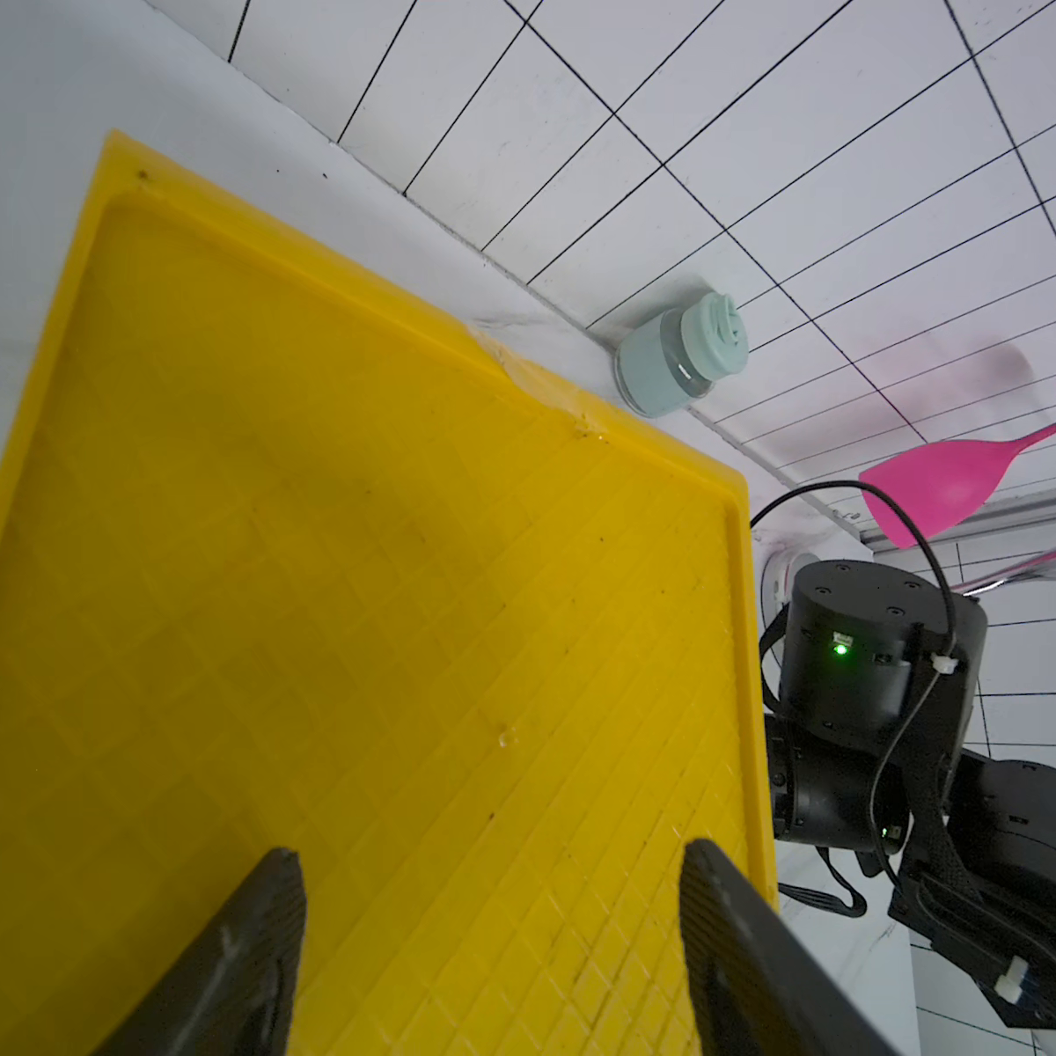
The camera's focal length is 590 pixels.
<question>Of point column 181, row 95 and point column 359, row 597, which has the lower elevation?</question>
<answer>It's point column 181, row 95.</answer>
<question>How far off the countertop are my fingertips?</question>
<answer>I'd estimate 9.5 inches.</answer>
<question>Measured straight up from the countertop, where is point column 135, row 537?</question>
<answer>It's 8.6 inches up.</answer>
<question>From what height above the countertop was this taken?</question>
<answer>It's 12.8 inches up.</answer>
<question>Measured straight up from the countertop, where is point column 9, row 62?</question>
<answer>It's 0.0 inches up.</answer>
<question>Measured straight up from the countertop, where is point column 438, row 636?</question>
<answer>Its height is 8.6 inches.</answer>
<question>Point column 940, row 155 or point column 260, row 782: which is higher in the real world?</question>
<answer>Point column 940, row 155 is higher.</answer>
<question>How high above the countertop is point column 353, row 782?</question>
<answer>Its height is 8.6 inches.</answer>
